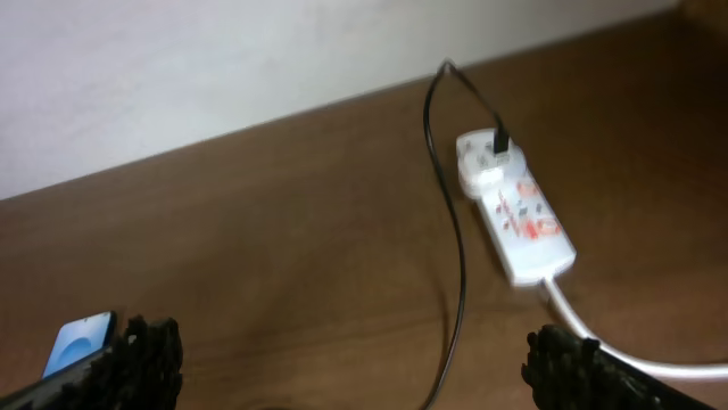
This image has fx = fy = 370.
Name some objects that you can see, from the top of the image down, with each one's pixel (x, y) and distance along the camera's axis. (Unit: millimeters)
white power strip: [532, 247], 370 mm
smartphone: [77, 339], 442 mm

